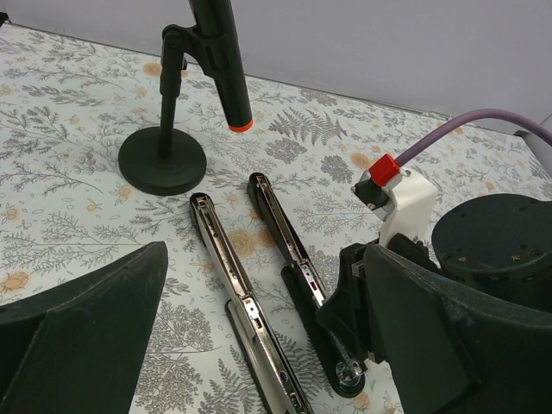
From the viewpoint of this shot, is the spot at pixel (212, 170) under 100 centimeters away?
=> yes
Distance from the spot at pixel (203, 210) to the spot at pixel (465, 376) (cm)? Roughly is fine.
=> about 36 centimeters
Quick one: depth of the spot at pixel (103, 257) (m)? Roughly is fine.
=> about 0.37 meters
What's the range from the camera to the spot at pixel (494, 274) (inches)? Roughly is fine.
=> about 6 inches
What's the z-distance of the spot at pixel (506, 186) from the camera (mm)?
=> about 683 millimeters
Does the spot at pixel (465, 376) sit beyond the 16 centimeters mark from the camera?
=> no
